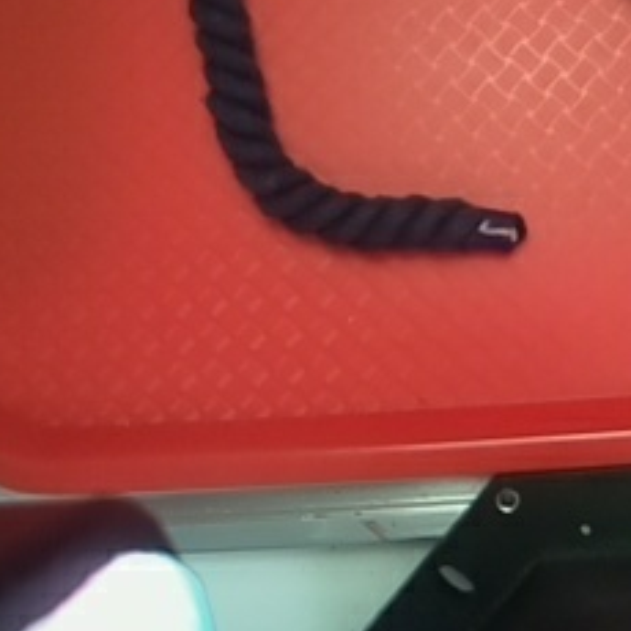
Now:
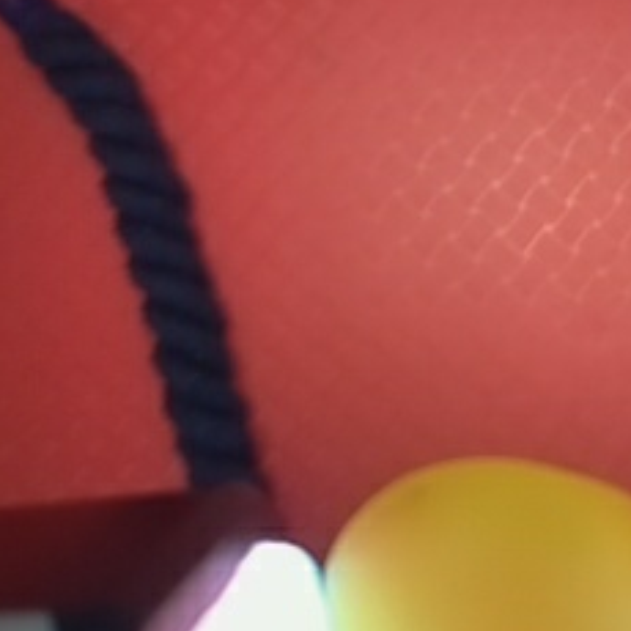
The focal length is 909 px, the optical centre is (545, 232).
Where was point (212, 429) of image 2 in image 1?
[223, 42]
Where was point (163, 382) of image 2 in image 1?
[188, 10]
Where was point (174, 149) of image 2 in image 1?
out of view
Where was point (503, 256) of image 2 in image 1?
out of view
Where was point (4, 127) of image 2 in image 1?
out of view
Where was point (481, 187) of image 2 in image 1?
out of view
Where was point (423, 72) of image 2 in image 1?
out of view
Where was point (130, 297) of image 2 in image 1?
out of view
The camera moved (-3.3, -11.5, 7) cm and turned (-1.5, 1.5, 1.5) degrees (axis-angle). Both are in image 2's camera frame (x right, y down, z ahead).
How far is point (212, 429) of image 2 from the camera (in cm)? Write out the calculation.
Match in image 1: (223, 42)
Lens distortion: small
With the camera's turn undone = (223, 42) rotated by (1.5, -1.5, -1.5) degrees = (189, 24)
Disparity in y = 24 - 429 = -405 px
Pixels from centre = 24 - 232 = -208 px
Depth = (focal length * move down - pixels from centre * move ahead) / disparity = (909 * (-11.5) - (-208) * 7) / (-405) = (-10453.5 - (-1456)) / (-405) = -8997.5 / (-405) = 22.2 cm
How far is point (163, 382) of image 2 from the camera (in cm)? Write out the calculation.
Match in image 1: (188, 10)
Lens distortion: small
With the camera's turn undone = (188, 10) rotated by (1.5, -1.5, -1.5) degrees = (152, -8)
Disparity in y = -8 - 382 = -390 px
Pixels from centre = -8 - 232 = -240 px
Depth = (focal length * move down - pixels from centre * move ahead) / disparity = (909 * (-11.5) - (-240) * 7) / (-390) = (-10453.5 - (-1680)) / (-390) = -8773.5 / (-390) = 22.5 cm
